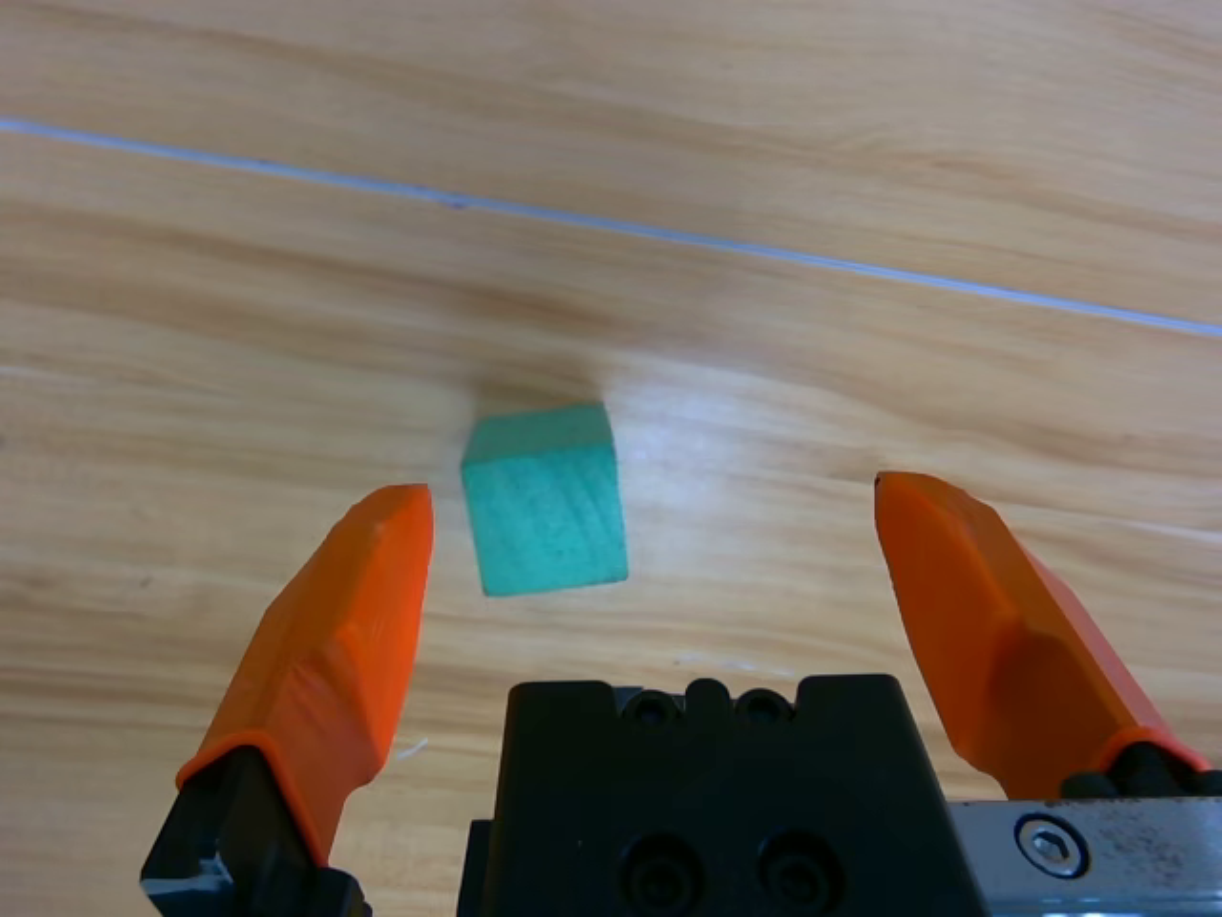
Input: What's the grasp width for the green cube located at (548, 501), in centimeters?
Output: It's about 3.9 cm across.
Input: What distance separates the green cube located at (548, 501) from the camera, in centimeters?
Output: 19.7 cm or so.
